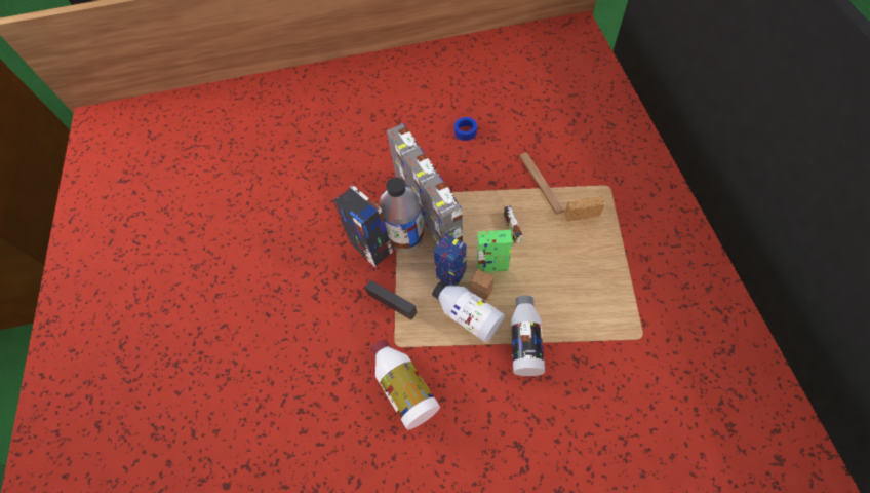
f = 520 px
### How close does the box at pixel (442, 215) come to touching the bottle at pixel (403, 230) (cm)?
0.9 centimetres

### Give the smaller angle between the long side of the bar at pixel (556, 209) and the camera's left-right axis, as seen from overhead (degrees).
68 deg

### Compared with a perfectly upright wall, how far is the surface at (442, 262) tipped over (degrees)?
1 deg

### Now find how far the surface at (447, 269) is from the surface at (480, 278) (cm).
5.6 centimetres

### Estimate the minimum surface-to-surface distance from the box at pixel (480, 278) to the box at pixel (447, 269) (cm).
2.6 centimetres

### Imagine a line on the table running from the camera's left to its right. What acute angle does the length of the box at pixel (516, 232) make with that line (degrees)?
75 deg

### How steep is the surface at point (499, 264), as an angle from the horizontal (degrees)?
90 deg

